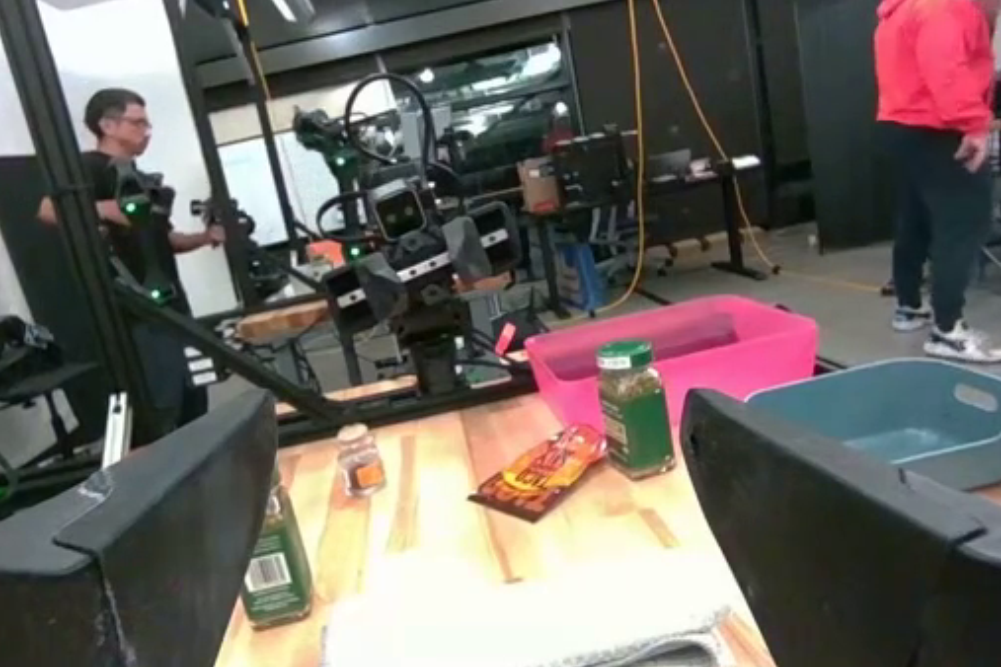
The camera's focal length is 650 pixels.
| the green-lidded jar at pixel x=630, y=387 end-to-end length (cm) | 11.0 |
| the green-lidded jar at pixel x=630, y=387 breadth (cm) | 4.7 |
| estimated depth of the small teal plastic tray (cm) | 48.1 |
